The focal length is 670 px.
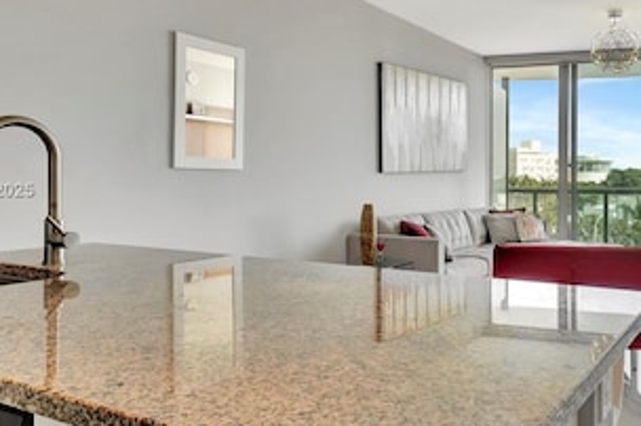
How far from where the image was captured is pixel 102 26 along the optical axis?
3.52m

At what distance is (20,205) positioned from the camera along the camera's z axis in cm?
325

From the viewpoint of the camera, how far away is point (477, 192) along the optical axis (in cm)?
755

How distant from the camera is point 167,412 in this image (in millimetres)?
763

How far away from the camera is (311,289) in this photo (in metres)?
1.51

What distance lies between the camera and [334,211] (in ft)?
17.0

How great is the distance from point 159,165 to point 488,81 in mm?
4963

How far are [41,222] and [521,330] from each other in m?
2.75

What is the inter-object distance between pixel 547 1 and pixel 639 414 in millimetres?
3479

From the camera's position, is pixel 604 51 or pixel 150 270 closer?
pixel 150 270

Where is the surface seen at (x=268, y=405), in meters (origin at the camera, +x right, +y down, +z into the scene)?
(-0.05, 0.21, 0.77)

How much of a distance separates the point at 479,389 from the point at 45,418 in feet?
1.73

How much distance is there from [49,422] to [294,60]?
13.4ft

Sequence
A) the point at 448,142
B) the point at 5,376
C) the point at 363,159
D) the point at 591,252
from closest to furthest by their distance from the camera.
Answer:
the point at 5,376 → the point at 591,252 → the point at 363,159 → the point at 448,142

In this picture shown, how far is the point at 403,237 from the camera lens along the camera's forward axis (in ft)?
16.9

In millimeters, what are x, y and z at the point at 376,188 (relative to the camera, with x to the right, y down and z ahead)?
(493, -207, 5691)

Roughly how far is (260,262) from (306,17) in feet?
10.8

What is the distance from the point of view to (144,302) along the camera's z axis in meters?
1.39

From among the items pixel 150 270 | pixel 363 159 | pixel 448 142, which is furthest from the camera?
pixel 448 142

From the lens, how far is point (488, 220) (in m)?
6.75

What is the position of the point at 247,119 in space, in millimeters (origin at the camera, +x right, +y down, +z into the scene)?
(-434, -596, 4372)

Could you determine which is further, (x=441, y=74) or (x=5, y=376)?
(x=441, y=74)

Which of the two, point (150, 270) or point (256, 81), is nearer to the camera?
point (150, 270)
